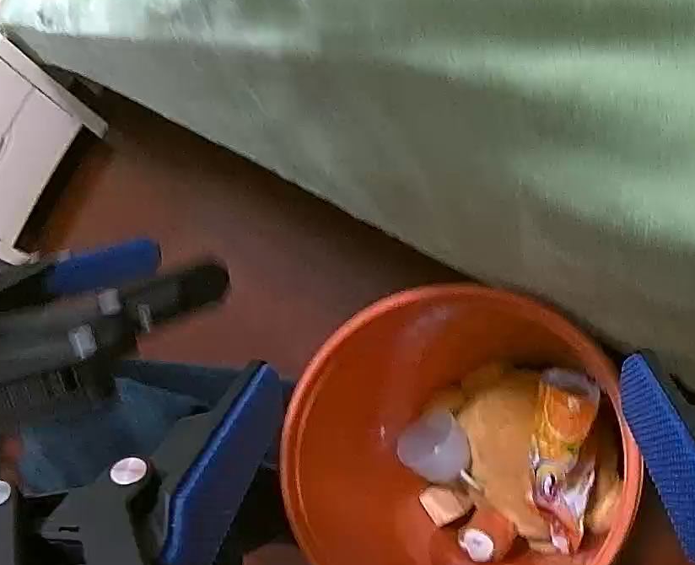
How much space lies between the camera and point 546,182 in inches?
6.36

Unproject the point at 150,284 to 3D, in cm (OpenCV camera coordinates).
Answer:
(-6.8, 0.2, 16.9)

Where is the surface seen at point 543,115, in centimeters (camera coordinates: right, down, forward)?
(5.7, -5.0, 14.0)

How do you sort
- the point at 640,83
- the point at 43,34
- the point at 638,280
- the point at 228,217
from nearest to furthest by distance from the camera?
the point at 640,83, the point at 638,280, the point at 43,34, the point at 228,217

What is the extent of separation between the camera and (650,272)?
15.3 centimetres

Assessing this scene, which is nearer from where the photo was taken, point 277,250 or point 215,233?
point 277,250

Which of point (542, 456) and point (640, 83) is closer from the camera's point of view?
point (640, 83)

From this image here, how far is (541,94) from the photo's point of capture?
0.135m

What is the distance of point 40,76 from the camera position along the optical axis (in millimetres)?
1257

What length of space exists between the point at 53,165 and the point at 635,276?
165.5 cm

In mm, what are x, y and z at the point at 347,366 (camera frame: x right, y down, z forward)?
(-1, 63, 387)

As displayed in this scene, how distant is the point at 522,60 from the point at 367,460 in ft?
1.231

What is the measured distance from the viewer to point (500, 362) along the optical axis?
446 millimetres

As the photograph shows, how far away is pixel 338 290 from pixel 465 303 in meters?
0.428

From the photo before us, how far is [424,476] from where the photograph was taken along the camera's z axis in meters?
0.454

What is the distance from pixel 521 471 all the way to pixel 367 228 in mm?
455

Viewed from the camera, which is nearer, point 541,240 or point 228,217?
point 541,240

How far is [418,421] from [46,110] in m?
1.444

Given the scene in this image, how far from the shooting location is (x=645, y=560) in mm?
417

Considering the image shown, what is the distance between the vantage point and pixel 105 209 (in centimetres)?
128.6

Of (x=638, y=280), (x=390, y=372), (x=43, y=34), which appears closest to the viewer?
(x=638, y=280)

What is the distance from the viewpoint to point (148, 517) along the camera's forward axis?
0.074 metres

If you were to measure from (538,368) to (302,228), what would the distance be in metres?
0.506
